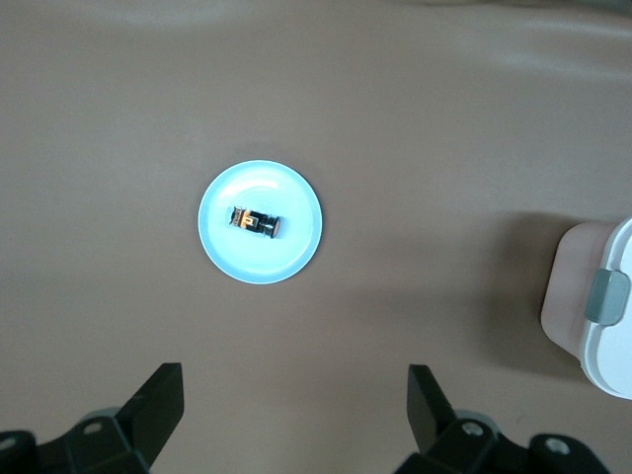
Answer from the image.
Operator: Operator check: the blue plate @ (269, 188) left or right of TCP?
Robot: For the blue plate @ (269, 188), it's left.
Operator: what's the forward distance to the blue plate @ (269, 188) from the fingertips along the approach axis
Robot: I'd say 16.7in.
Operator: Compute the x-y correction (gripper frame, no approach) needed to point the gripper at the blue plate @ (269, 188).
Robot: Move 2.6in left and 4.2in up.
